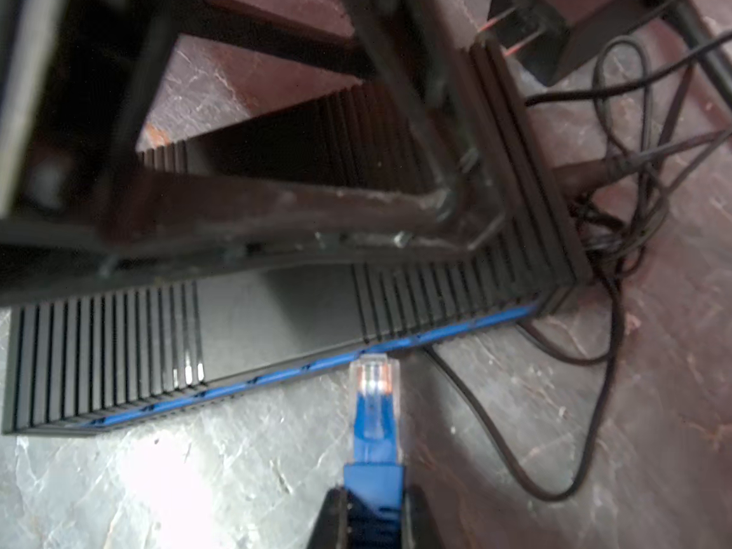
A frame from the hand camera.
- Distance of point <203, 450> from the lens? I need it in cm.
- 12.4 centimeters.
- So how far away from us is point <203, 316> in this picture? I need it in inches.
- 4.1 inches.
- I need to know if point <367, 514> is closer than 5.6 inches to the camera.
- Yes.
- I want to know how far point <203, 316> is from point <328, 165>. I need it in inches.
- 1.8 inches.
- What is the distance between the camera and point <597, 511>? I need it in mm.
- 111 millimeters.
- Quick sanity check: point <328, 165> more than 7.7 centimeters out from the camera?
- Yes.
